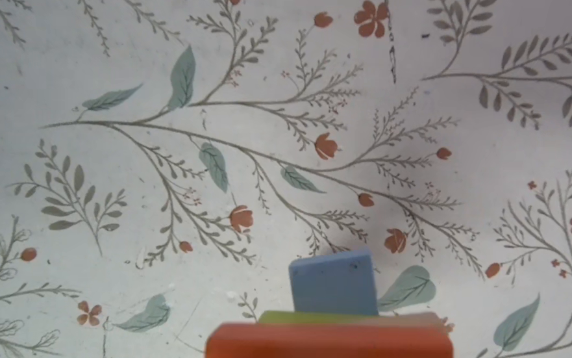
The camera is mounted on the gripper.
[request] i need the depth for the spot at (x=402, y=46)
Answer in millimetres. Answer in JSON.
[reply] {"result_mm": 213}
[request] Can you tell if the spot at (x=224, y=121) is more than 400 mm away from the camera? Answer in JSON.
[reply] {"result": false}
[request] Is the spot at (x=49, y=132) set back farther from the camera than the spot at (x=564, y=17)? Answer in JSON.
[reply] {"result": true}
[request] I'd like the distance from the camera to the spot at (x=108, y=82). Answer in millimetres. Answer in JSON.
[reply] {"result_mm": 234}
